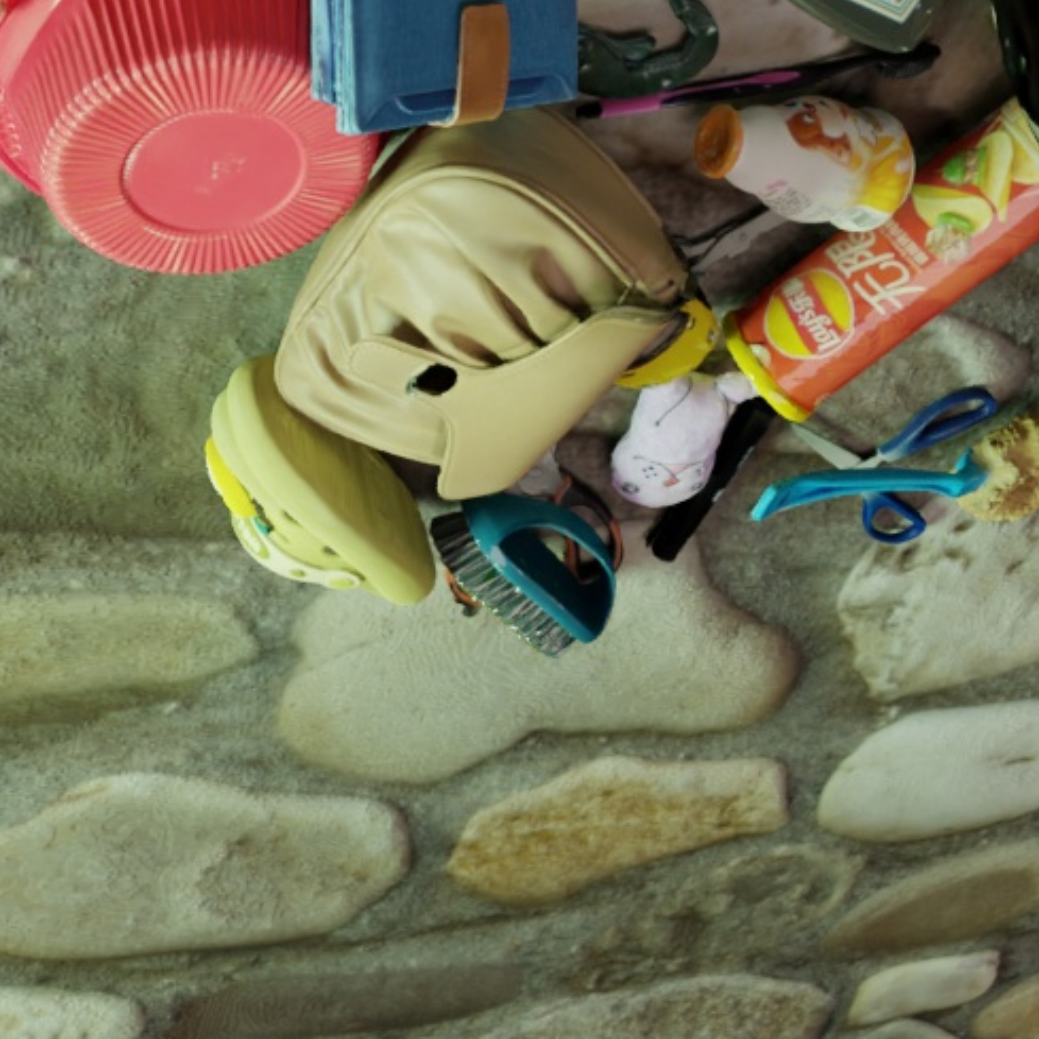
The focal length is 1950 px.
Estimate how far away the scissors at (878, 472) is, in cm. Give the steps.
Opposite edges: (753, 520), (994, 396)
True size parallel to the image plane: about 16.6 cm
Size in the image = sqrt((994 - 753)^2 + (520 - 396)^2) = 271 px
Depth = focal length * true size / size in the image = 1950 * 16.6 / 271 = 119.4 cm
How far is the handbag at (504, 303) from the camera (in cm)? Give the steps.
Opposite edges: (611, 157), (334, 434)
True size parallel to the image plane: about 17.8 cm
Size in the image = sqrt((611 - 334)^2 + (434 - 157)^2) = 392 px
Depth = focal length * true size / size in the image = 1950 * 17.8 / 392 = 88.5 cm
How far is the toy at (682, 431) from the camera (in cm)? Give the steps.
Opposite edges: (733, 370), (655, 509)
True size parallel to the image plane: about 8.9 cm
Size in the image = sqrt((733 - 655)^2 + (509 - 370)^2) = 159 px
Depth = focal length * true size / size in the image = 1950 * 8.9 / 159 = 109.2 cm
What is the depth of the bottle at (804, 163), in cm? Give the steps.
Opposite edges: (695, 133), (911, 184)
True size parallel to the image plane: about 10.9 cm
Size in the image = sqrt((911 - 695)^2 + (184 - 133)^2) = 222 px
Depth = focal length * true size / size in the image = 1950 * 10.9 / 222 = 95.7 cm
